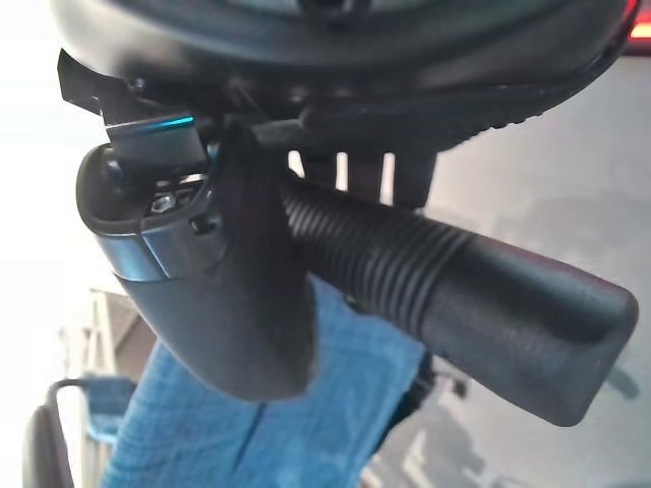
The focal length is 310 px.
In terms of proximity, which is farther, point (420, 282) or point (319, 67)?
point (420, 282)

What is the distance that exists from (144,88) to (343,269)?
0.063m

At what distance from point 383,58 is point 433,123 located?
0.069 feet

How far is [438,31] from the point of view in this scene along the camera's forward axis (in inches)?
2.00

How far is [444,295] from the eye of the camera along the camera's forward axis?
7.6 cm

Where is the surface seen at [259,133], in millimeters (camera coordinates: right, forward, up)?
(-15, 72, 29)

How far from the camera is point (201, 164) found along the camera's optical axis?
6.5 cm

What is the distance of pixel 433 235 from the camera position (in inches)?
3.24

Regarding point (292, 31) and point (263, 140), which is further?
point (263, 140)

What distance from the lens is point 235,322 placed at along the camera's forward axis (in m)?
0.078

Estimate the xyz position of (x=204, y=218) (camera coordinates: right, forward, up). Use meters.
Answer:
(-0.024, 0.062, 0.007)

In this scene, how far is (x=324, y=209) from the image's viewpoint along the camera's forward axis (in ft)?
0.299

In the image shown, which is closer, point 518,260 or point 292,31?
point 292,31

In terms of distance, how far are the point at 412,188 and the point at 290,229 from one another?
0.051 m

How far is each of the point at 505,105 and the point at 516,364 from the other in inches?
2.16

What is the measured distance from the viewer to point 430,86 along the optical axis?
0.198 feet

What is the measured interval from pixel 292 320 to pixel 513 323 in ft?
0.190

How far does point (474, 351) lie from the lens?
7.2 centimetres

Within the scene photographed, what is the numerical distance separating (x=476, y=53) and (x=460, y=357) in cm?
6.5

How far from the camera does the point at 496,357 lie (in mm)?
69

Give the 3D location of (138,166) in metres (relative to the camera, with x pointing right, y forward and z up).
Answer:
(-0.040, 0.066, 0.019)
